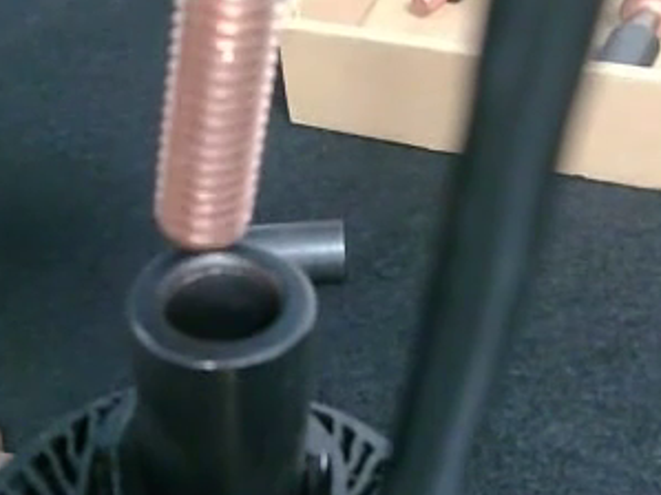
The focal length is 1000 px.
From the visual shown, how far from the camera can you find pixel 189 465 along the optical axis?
0.341ft

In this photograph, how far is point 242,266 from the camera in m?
0.105

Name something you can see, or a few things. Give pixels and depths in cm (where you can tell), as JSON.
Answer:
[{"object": "loose sleeve", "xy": [315, 250]}, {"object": "black sleeve", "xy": [222, 385], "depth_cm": 9.7}, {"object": "black cable", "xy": [496, 279]}]

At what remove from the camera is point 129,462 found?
0.367ft

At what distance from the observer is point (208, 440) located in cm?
10.1
